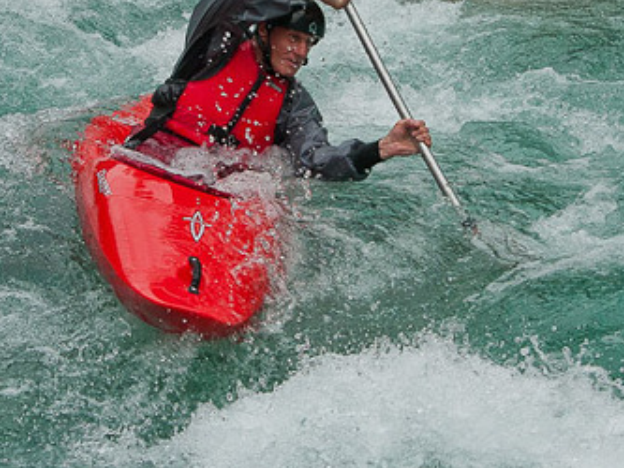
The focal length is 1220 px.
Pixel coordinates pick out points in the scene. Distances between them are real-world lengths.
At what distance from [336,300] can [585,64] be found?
105 inches

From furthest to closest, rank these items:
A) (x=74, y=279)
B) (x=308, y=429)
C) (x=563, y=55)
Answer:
(x=563, y=55) > (x=74, y=279) > (x=308, y=429)

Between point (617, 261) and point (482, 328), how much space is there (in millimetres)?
728

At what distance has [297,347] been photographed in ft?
14.9

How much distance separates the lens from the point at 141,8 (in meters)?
8.00

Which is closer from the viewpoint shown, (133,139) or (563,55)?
(133,139)

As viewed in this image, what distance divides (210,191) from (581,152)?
1937 millimetres

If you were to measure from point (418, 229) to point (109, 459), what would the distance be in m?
1.82

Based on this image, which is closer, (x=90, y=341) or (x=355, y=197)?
(x=90, y=341)

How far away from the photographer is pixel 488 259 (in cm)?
502

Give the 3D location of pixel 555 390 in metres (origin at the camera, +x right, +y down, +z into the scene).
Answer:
(0.85, 0.55, 4.22)

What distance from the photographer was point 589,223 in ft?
17.1

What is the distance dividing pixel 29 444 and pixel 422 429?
1287mm

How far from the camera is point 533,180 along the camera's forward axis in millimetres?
5648

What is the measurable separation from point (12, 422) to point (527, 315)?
74.3 inches

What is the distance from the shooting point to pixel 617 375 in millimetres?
4269

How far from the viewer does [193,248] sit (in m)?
4.65

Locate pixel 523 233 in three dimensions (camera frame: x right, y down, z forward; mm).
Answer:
(910, -3, 5211)

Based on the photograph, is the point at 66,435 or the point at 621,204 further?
the point at 621,204

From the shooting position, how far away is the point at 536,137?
606 centimetres

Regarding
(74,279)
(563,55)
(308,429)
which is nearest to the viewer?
(308,429)

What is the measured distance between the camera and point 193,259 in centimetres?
457

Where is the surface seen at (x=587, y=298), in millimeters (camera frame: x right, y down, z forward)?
(1072, 253, 4700)
